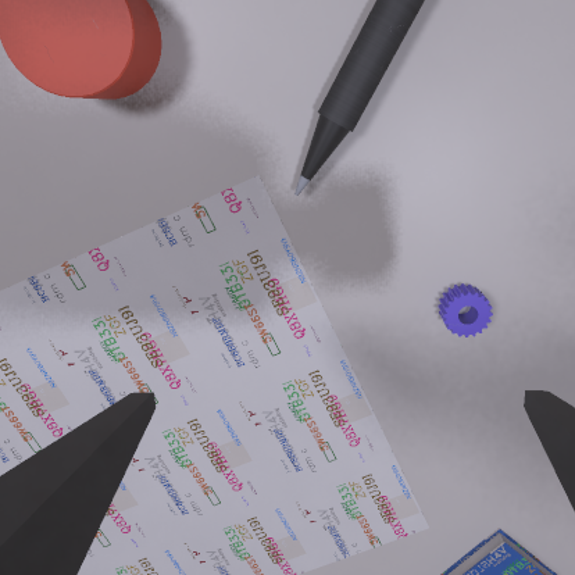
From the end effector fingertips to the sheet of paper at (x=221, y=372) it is 5.1 in.
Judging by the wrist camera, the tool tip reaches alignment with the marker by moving up.
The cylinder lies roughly 6.0 in from the fingertips.
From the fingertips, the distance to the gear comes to 4.6 in.
